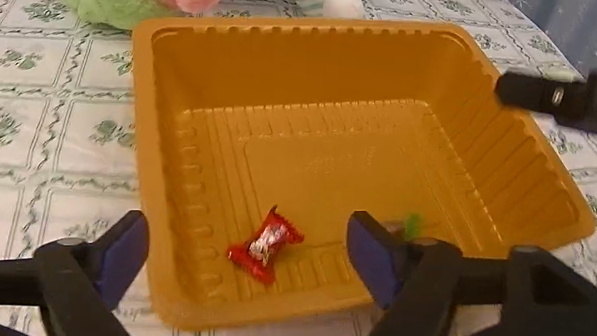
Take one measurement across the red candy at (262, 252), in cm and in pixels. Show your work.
Physical span ≈ 3.7 cm
Edge pixels: (245, 270), (292, 225)
Span in the image = √((292 - 245)² + (270 - 225)²) = 65 px
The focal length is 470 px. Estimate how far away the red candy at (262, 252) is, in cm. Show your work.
Depth = focal length · physical span / span in the image = 470 · 3.7 / 65 = 26.8 cm
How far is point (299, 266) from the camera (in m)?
0.265
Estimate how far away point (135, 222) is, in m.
0.129
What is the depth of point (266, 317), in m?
0.179
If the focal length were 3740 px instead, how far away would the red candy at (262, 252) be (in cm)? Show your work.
Depth = focal length · physical span / span in the image = 3740 · 3.7 / 65 = 212.9 cm
